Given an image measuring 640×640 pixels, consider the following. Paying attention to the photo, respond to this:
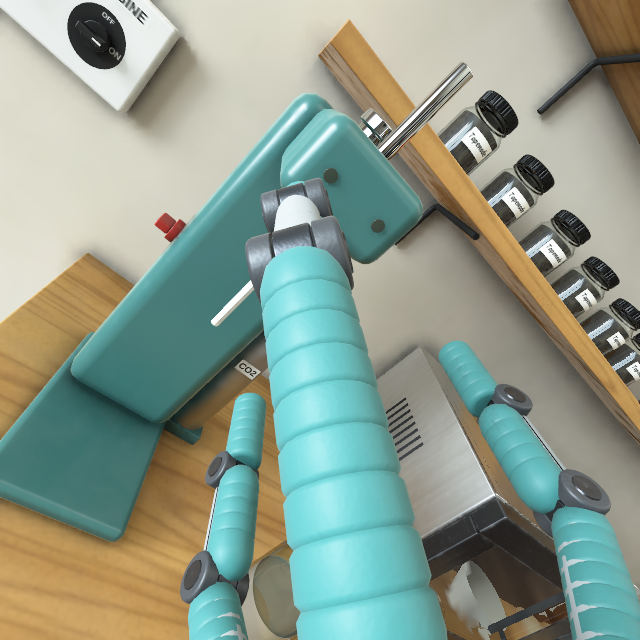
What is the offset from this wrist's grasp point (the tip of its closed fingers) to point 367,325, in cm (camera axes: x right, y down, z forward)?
(9.0, 0.4, 64.2)

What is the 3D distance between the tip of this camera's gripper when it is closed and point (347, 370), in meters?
0.122

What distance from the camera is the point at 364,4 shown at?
55.4cm

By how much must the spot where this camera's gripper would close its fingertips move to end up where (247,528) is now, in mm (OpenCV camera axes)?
(-33, 65, -37)

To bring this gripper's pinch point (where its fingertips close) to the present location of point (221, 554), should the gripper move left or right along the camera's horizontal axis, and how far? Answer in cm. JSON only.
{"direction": "left", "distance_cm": 4.0}

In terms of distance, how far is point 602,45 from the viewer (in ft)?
1.879

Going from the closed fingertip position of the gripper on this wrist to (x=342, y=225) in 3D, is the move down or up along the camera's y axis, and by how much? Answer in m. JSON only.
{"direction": "up", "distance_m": 0.077}

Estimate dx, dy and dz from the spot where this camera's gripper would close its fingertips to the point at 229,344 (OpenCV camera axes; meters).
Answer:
(-0.114, 0.021, 0.289)

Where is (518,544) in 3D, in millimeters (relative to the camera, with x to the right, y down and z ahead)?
(262, 297, 526)

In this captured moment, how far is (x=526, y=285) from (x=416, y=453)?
0.316 metres

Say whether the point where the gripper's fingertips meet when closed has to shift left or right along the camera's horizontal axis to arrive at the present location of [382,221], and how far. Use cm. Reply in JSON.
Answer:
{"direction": "right", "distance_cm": 3.7}

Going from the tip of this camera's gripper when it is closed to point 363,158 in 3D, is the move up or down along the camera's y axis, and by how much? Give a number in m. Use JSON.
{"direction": "up", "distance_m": 0.117}

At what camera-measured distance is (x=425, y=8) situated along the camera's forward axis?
560 millimetres

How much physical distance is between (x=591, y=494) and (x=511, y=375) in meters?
0.874

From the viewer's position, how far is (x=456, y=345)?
0.607 feet

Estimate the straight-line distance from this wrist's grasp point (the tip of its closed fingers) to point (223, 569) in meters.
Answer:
0.095

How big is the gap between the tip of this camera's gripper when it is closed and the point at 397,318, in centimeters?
65.6

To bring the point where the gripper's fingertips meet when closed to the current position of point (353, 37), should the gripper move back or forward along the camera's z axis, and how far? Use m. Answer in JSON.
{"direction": "forward", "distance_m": 0.231}

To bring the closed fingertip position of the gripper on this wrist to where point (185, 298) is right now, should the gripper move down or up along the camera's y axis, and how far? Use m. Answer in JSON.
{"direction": "up", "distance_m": 0.031}

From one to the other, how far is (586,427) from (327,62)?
103.2 cm
